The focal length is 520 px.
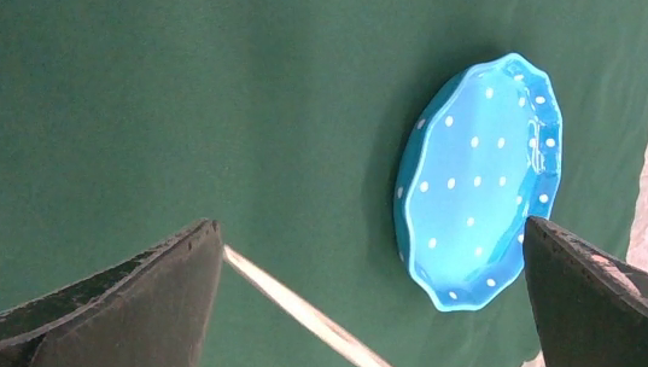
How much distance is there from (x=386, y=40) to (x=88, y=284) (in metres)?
0.247

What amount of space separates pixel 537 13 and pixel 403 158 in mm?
180

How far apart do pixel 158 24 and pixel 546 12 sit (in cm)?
31.7

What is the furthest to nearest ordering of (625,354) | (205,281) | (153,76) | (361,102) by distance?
1. (361,102)
2. (153,76)
3. (205,281)
4. (625,354)

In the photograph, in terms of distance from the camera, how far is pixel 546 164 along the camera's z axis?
43.8 centimetres

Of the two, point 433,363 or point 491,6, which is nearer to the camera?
point 491,6

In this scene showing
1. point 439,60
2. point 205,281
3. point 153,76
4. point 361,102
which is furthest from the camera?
point 439,60

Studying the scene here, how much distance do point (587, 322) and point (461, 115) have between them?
27.7 cm

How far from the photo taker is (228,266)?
0.282m

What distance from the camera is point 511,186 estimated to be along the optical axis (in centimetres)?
42.5

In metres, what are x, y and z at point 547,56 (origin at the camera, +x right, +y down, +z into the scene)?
(0.192, -0.109, 0.427)

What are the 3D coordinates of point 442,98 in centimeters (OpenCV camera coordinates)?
(7.8, -5.6, 33.4)

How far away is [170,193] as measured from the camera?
0.252m

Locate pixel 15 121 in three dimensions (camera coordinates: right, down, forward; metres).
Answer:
(-0.114, -0.023, 0.204)

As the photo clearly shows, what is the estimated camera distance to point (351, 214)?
32.9 cm

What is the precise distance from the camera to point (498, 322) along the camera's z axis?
1.575ft

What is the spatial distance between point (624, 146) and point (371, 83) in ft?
1.404

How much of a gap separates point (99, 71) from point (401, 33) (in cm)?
17.6

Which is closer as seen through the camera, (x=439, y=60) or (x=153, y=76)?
(x=153, y=76)

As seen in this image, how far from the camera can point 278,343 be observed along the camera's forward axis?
1.042 ft

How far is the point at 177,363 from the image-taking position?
12.2cm

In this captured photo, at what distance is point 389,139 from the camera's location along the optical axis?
33.3cm

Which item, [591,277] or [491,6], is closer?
[591,277]
